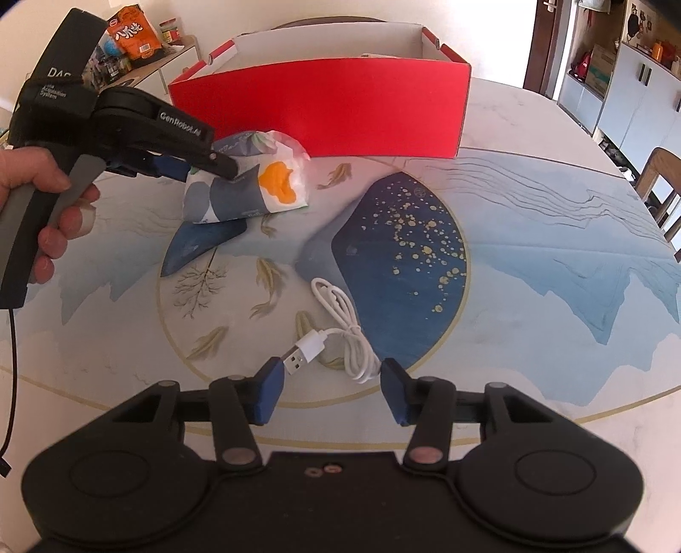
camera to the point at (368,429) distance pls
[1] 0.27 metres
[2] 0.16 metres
2
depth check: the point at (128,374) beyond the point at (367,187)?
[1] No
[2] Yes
1
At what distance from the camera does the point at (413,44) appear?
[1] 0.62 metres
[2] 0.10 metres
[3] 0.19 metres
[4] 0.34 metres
4
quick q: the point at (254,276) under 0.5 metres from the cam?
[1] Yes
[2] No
1
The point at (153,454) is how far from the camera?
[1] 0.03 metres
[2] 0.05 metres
2
